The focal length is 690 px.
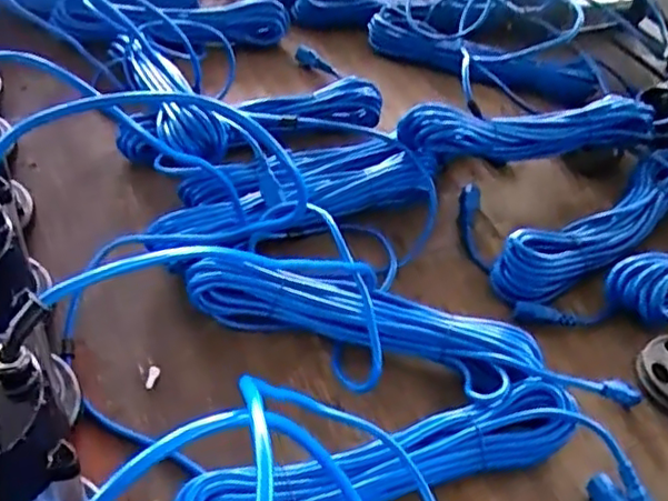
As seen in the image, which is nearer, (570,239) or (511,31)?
(570,239)

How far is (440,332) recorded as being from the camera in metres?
0.681

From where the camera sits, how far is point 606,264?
2.631 feet

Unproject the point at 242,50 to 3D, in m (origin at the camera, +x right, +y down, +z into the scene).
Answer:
(-0.149, -0.327, 1.122)

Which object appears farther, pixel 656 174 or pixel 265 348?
pixel 656 174

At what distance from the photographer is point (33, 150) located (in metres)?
0.841

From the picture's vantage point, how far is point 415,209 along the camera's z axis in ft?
2.794

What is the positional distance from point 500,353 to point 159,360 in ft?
1.083

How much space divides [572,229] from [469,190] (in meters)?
0.131

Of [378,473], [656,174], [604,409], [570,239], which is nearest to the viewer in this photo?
[378,473]

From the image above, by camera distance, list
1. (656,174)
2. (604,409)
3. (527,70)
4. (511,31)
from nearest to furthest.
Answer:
(604,409) < (656,174) < (527,70) < (511,31)

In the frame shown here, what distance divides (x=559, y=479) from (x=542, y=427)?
0.060 metres

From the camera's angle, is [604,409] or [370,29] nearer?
[604,409]

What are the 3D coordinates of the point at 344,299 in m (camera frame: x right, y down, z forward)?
(0.010, 0.048, 0.693)

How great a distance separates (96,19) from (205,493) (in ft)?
2.426

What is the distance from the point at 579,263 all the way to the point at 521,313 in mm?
94

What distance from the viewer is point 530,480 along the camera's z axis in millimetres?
642

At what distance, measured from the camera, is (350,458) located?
578mm

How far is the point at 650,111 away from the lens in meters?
0.947

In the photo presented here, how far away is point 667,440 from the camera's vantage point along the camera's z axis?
0.684m

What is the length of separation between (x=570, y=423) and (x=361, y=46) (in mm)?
730

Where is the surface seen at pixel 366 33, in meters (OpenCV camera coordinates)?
(0.053, -0.357, 1.142)

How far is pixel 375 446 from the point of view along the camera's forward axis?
0.583 m
